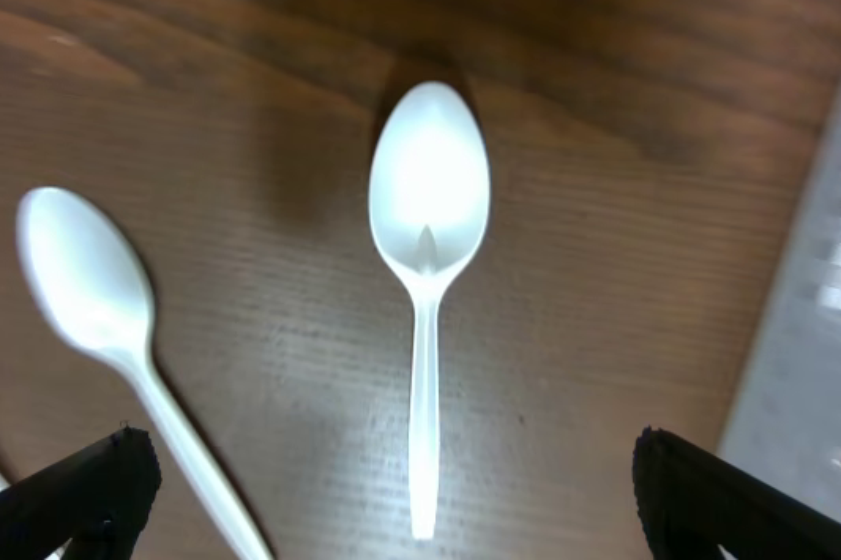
**How far apart are the jaw tips and the white utensil at (428, 196)?
[1] 0.087 metres [2] 0.042 metres**
[1] 0.087 metres

**How far apart are the jaw tips and the white handle at (425, 431)?
[1] 0.101 metres [2] 0.023 metres [3] 0.062 metres [4] 0.038 metres**
[1] 0.101 metres

